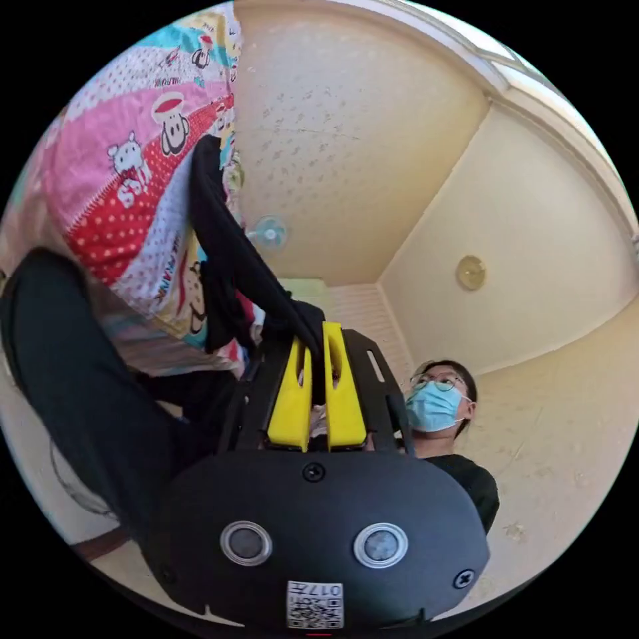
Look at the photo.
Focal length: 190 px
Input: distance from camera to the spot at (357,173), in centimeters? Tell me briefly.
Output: The depth of the spot at (357,173) is 160.9 centimeters.
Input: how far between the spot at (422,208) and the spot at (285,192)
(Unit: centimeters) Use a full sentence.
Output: The actual distance between the spot at (422,208) and the spot at (285,192) is close to 195.1 centimeters.
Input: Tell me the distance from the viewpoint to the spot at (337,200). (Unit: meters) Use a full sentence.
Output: The distance between the lens and the spot at (337,200) is 1.911 meters.
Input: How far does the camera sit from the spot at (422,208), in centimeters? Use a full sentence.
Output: In this image, the depth of the spot at (422,208) is roughly 220.0 centimeters.
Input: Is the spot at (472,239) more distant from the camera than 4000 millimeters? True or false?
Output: false
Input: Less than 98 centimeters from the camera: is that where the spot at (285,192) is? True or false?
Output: false
